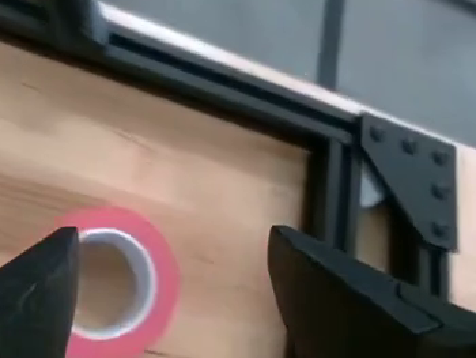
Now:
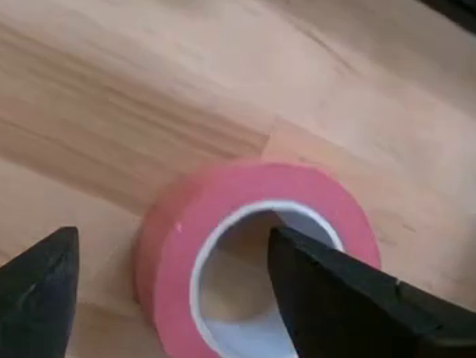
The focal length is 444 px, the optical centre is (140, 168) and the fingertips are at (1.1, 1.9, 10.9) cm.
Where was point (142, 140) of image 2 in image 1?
[22, 213]
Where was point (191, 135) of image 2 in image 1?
[54, 205]
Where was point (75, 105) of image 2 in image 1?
out of view
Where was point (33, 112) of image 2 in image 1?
out of view
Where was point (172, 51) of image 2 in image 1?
[36, 156]
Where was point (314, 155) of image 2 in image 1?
[141, 210]
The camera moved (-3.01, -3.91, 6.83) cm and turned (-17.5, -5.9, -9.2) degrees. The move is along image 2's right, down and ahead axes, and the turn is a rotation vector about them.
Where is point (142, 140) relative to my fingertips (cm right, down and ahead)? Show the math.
In image 1: (22, 213)
Lens distortion: small
With the camera's turn undone = (22, 213) rotated by (17.5, 5.9, 9.2) degrees = (73, 61)
Shift in y = 61 - 140 = -79 px
Pixels from centre = 61 - 168 = -107 px
Depth = (focal length * move down - pixels from centre * move ahead) / shift = (444 * (-3.91) - (-107) * 6.83) / (-79) = (-1736.04 - (-730.81)) / (-79) = -1005.23 / (-79) = 12.7 cm
Right of the camera = (x - centre x) * depth / focal length = (142 - 140) * 12.7 / 444 = 0.1 cm
Down from the camera = (y - centre y) * depth / focal length = (140 - 168) * 12.7 / 444 = -0.8 cm
Offset = (right, down, depth) - fingertips = (0.1, -0.8, 12.7) - (1.1, 1.9, 10.9) = (-1.0, -2.7, 1.8) cm
Between the fingers? no
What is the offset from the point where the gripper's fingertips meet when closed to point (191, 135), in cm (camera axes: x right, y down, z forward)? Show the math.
In image 1: (54, 205)
Lens distortion: small
With the camera's turn undone = (54, 205) rotated by (17.5, 5.9, 9.2) degrees = (105, 58)
Shift in x = 105 - 191 = -86 px
Pixels from centre = 105 - 140 = -35 px
Depth = (focal length * move right - pixels from centre * move ahead) / shift = (444 * (-3.01) - (-35) * 6.83) / (-86) = (-1336.44 - (-239.05)) / (-86) = -1097.39 / (-86) = 12.8 cm
Right of the camera = (x - centre x) * depth / focal length = (191 - 140) * 12.8 / 444 = 1.5 cm
Down from the camera = (y - centre y) * depth / focal length = (135 - 168) * 12.8 / 444 = -1.0 cm
Offset = (right, down, depth) - fingertips = (1.5, -1.0, 12.8) - (1.1, 1.9, 10.9) = (0.4, -2.9, 1.9) cm
Between the fingers? no
